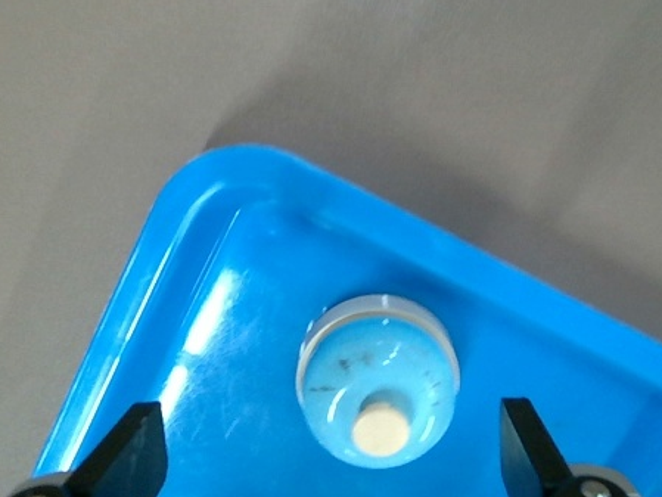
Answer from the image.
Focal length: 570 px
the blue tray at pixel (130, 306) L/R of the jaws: left
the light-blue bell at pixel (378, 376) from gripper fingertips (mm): 38
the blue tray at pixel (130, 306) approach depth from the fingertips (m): 0.032
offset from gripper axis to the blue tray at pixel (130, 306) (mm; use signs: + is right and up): [-70, 21]
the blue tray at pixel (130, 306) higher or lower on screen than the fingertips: higher
